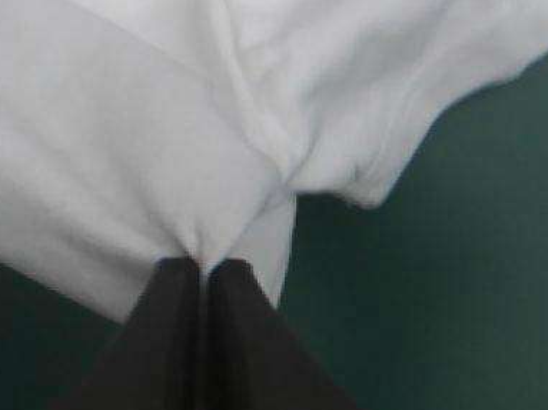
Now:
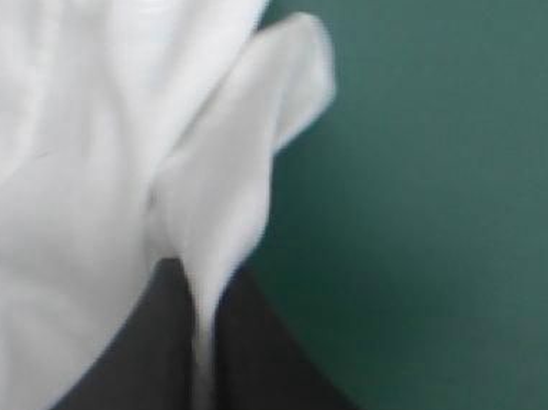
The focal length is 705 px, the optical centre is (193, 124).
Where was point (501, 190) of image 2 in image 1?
out of view
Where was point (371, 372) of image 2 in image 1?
out of view
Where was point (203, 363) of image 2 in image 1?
on the gripper
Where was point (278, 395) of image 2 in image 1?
on the gripper
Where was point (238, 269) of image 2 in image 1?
on the gripper
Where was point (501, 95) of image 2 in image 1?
out of view
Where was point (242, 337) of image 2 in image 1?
on the gripper
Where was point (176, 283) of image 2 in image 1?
on the gripper
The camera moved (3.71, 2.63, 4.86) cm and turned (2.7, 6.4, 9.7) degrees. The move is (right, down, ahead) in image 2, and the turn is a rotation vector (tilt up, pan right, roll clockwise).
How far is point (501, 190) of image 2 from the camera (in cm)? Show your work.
In image 1: out of view, so can't triangulate
Estimated depth ≈ 18.2 cm
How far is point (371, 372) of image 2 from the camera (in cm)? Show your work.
In image 1: out of view, so can't triangulate
Estimated depth ≈ 18.4 cm
